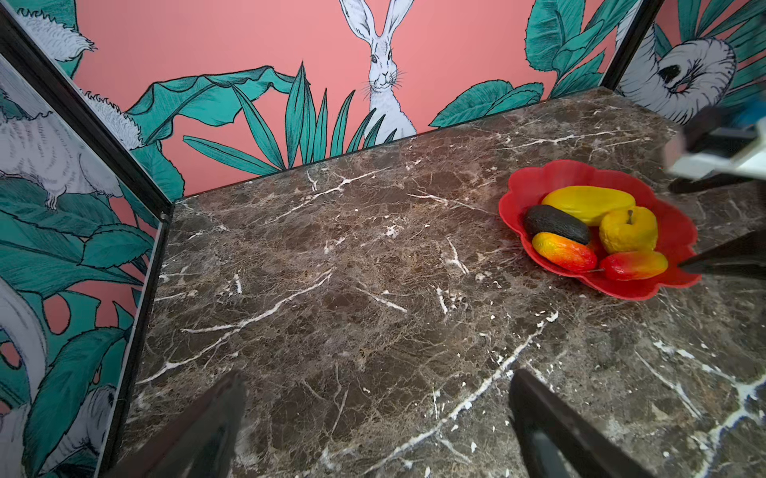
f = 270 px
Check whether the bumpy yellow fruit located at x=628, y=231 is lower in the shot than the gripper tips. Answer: Nope.
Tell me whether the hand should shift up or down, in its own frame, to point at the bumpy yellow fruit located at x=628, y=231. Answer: Down.
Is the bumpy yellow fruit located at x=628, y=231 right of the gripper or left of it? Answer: Right.
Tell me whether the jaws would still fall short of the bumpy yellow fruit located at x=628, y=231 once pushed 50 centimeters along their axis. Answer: Nope.
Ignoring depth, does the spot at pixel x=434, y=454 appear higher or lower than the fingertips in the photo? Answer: Lower.
